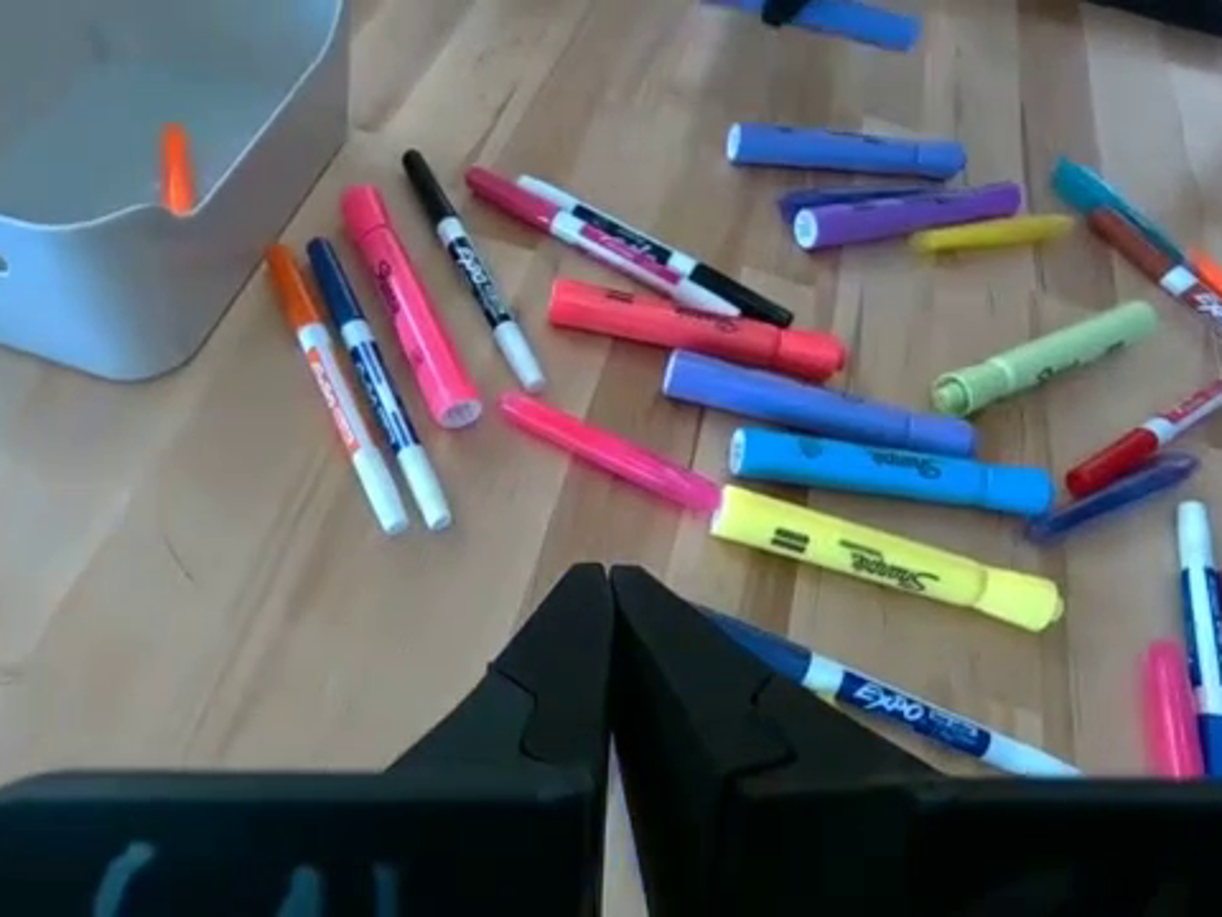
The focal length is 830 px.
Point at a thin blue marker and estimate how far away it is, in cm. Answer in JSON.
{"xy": [347, 317], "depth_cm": 31.5}
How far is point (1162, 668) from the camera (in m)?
0.28
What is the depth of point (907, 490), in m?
0.30
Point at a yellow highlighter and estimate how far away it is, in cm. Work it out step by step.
Position in the image: (759, 520)
Edges: (718, 509), (1059, 611)
Size in the image = √((1059 − 718)² + (611 − 509)²) = 356 px
Physical size ≈ 12.0 cm
Depth = focal length × physical size ÷ size in the image = 830 × 12.0 ÷ 356 = 28.0 cm
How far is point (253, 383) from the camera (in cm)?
30.6
